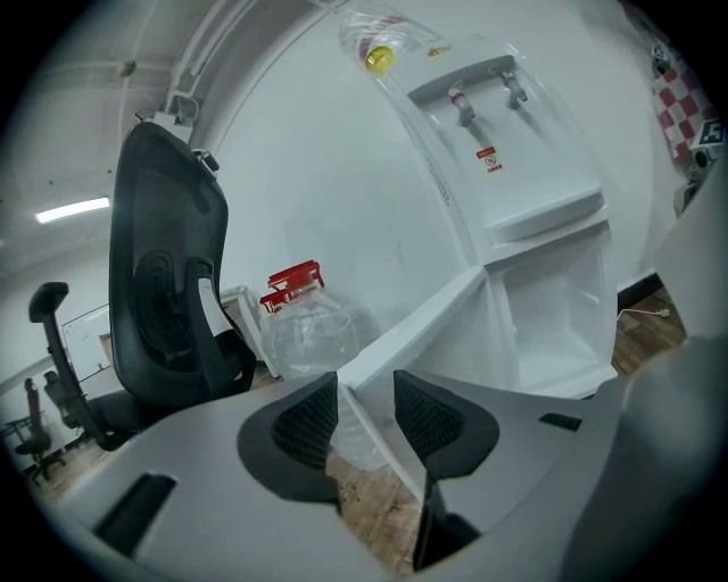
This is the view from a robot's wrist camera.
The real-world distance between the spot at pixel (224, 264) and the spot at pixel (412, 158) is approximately one hundred seventy-one centimetres.
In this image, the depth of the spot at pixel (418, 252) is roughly fifty-seven centimetres.
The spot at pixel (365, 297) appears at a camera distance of seventy-two centimetres.
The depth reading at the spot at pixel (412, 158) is forty-eight centimetres.
